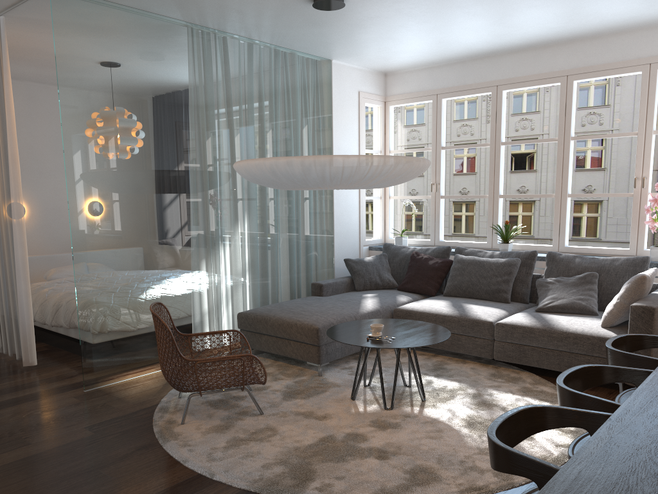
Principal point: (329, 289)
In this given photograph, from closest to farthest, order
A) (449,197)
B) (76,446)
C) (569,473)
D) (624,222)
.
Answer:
(569,473), (76,446), (449,197), (624,222)

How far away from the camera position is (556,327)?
4207mm

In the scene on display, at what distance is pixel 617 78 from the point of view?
5320 centimetres

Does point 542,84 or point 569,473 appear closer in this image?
point 569,473

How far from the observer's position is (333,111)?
235 inches

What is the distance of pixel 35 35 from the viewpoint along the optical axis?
4.86 meters

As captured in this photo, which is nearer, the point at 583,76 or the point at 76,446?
the point at 76,446

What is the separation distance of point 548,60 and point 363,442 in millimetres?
4182

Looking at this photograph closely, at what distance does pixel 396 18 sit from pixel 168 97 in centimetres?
192

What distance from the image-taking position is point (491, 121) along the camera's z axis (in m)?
5.83

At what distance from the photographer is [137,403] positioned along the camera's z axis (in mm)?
3927

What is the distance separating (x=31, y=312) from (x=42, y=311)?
705 millimetres

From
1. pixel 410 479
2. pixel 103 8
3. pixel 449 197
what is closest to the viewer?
pixel 410 479

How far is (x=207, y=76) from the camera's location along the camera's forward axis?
4742mm

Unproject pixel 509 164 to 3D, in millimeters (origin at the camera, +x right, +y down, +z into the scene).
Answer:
(19425, -13456, 61022)

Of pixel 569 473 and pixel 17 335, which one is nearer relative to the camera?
pixel 569 473

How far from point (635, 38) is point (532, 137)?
59.0 m

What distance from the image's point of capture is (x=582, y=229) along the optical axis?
185 ft

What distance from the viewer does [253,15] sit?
4408mm

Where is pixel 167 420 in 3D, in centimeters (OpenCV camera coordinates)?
(-102, 83, 360)

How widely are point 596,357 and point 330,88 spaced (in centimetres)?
370

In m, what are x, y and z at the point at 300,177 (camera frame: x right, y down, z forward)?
(-0.19, -0.73, 3.71)

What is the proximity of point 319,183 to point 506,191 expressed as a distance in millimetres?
61710
